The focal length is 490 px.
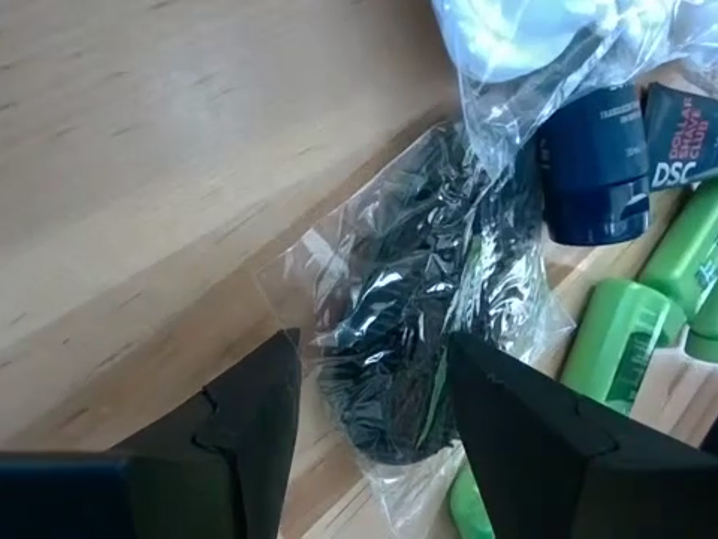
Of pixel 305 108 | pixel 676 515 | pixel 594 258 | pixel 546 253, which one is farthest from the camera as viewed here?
pixel 594 258

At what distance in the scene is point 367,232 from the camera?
114 mm

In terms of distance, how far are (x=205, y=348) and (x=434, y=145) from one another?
2.78 inches

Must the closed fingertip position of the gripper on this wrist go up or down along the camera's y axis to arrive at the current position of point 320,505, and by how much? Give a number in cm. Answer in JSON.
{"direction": "down", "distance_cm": 4.3}

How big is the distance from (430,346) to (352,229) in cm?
3.6

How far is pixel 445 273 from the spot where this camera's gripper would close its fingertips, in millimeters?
29

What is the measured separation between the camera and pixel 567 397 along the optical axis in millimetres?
74

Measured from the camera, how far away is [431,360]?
123 mm

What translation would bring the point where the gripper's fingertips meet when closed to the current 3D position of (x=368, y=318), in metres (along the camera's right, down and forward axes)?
(-0.001, -0.008, 0.006)

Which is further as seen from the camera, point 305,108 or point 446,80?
point 446,80

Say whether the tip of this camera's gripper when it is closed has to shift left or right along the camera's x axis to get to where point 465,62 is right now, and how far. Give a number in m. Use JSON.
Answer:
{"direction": "right", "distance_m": 0.019}

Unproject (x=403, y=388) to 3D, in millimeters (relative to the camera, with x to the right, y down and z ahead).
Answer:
(11, 30, 122)

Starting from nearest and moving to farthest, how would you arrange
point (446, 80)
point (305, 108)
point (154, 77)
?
1. point (154, 77)
2. point (305, 108)
3. point (446, 80)

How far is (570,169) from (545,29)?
0.140 feet

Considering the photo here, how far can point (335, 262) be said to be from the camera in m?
0.111

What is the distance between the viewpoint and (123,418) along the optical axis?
8.6 centimetres

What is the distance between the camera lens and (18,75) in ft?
0.208

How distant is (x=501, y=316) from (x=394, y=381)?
0.130 ft

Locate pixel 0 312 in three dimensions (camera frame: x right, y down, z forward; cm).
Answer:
(-5.3, 0.6, 6.9)

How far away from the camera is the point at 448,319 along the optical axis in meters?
0.124

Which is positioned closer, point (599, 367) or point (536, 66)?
point (536, 66)

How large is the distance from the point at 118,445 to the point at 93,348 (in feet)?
0.079

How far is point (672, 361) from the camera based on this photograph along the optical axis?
0.320 metres

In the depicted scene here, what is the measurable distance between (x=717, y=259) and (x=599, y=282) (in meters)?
0.076

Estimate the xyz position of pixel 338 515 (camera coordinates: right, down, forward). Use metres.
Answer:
(-0.006, 0.069, 0.135)

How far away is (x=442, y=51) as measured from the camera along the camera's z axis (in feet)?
0.387

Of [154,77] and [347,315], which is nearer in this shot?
[154,77]
